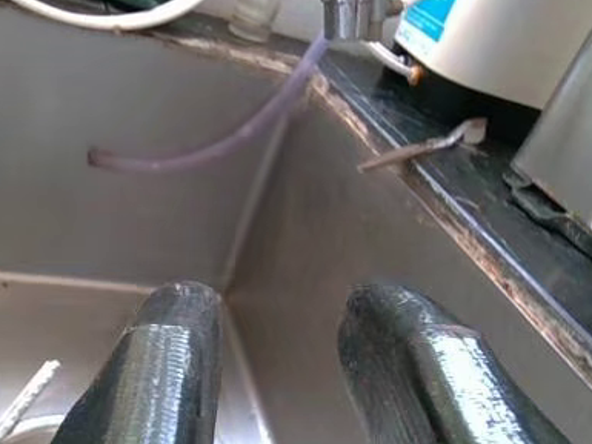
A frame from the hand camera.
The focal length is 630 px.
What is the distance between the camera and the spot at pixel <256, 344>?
It's 48.0 centimeters away.

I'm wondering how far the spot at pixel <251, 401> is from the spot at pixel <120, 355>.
I'd say 41.5 centimeters.

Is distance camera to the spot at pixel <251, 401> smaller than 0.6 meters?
yes

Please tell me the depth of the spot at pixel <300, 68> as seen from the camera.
Roughly 46.6 centimeters.

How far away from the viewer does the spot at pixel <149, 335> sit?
Roughly 7.2 centimeters.

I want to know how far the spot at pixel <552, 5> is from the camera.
That's 39.7 centimeters.

